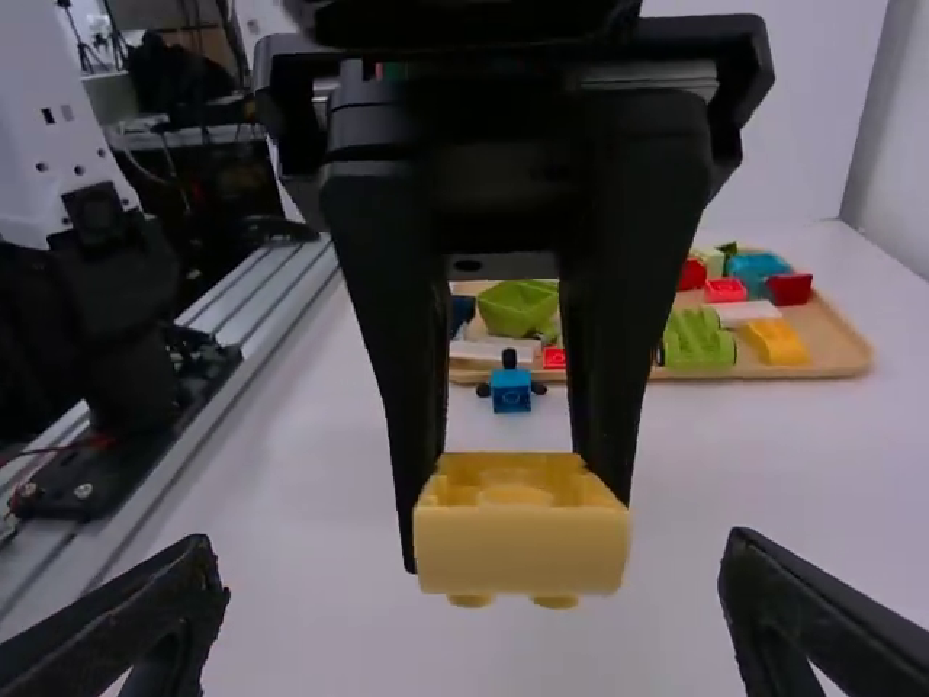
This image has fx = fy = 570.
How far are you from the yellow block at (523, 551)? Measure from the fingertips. approx. 1.5 cm
